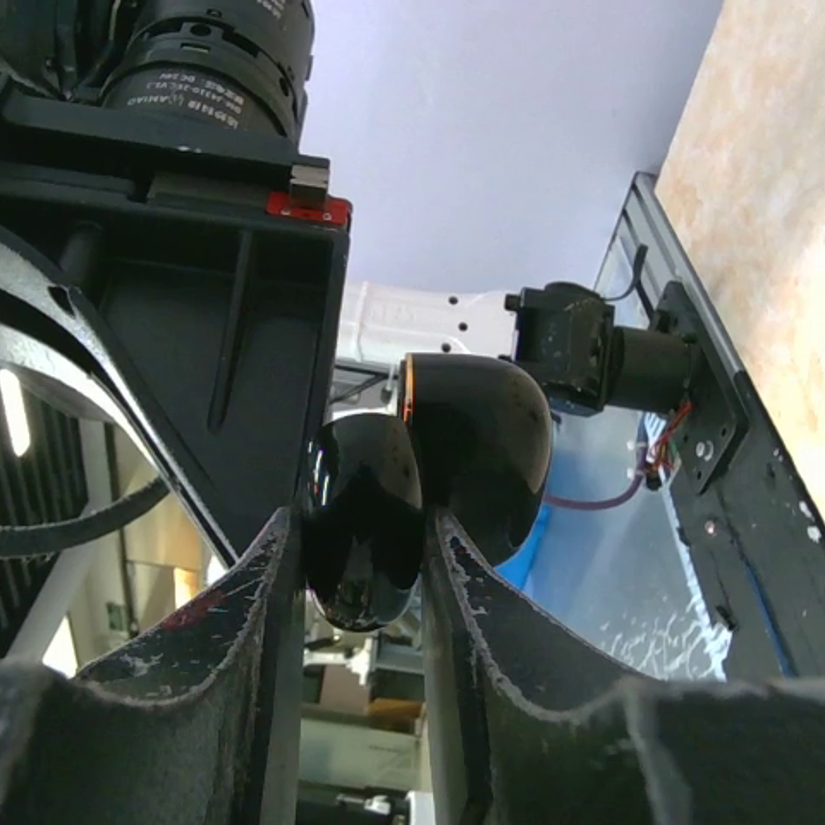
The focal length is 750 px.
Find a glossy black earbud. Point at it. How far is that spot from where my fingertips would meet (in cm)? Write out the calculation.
Where the fingertips would meet: at (369, 520), depth ≈ 14.9 cm
Glossy black earbud: at (360, 506), depth ≈ 12.4 cm
Forward = object depth - fingertip depth = 12.4 - 14.9 = -2.5 cm
Right of the fingertips ≈ -0.1 cm
Down from the fingertips ≈ -0.6 cm
Straight-line distance = √(forward² + right² + down²) = √((-2.5)² + (-0.1)² + (-0.6)²) = 2.6 cm
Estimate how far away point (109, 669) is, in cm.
7.2
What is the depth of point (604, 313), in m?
0.548
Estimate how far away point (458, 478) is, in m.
0.140
